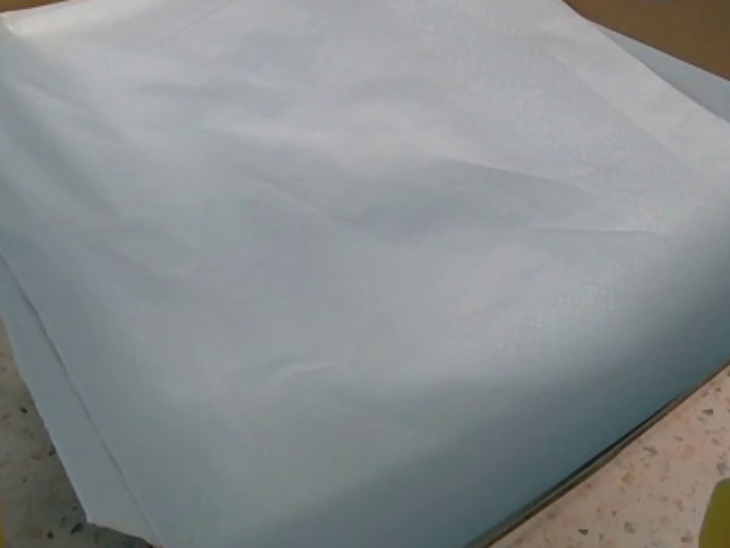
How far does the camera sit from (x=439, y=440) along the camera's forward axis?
156 mm

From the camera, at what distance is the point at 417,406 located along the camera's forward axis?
0.158m

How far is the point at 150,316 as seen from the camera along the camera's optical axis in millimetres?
158

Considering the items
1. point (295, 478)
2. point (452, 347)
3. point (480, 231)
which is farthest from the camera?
point (480, 231)

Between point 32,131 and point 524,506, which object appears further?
point 32,131

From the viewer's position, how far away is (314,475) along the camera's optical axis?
148mm

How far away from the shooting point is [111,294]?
6.27 inches

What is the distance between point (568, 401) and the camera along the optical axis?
0.541 ft

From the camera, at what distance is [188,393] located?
15.0 centimetres

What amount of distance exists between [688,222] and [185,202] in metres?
0.137

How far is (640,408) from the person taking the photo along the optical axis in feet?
0.552

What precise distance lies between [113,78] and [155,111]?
0.063ft

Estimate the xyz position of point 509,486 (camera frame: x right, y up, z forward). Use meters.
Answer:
(0.031, -0.045, 0.154)

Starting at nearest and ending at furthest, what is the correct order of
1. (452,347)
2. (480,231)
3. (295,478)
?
(295,478)
(452,347)
(480,231)

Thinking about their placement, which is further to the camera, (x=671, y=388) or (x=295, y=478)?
(x=671, y=388)

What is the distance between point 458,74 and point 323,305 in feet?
0.332

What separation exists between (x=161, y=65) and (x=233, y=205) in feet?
0.197

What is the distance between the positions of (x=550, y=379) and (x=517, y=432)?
0.052ft

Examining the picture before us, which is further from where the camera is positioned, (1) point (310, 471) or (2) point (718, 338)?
(2) point (718, 338)

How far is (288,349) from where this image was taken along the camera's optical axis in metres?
0.161

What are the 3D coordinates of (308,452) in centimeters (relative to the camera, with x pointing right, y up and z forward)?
(-1.2, -3.7, 14.9)

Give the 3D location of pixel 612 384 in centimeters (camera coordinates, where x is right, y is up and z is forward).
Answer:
(5.7, -2.6, 16.9)

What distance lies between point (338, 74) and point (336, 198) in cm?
5.2
